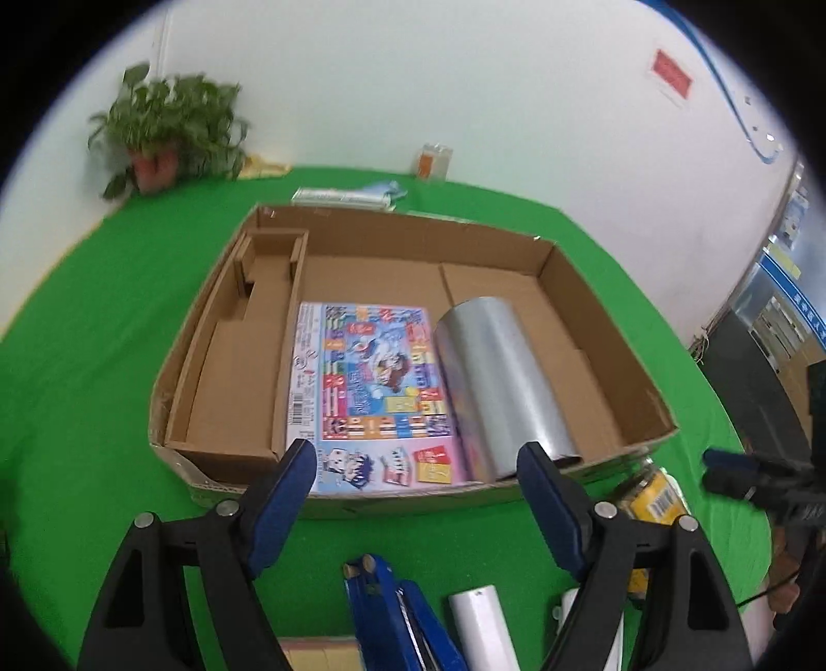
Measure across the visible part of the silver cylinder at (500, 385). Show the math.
Physical size ≈ 7.8 cm
Opposite edges: (450, 400), (543, 373)
Size in the image = √((543 - 450)² + (400 - 373)²) = 97 px
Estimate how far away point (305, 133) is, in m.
0.702
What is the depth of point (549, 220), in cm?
83.6
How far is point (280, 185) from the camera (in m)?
0.639
